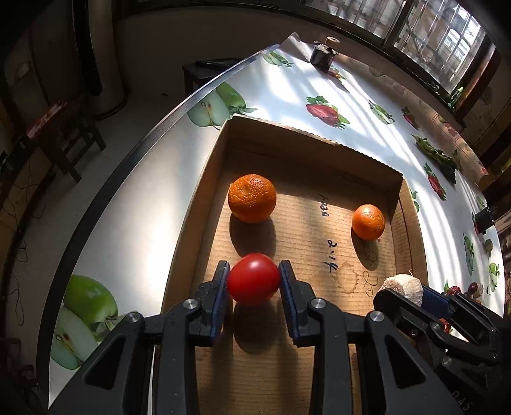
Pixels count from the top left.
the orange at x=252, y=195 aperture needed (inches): 1.4
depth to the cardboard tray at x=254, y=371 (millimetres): 105
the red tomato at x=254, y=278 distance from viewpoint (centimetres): 10.1
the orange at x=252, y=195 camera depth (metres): 0.132
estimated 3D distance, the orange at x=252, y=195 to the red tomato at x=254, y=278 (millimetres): 57
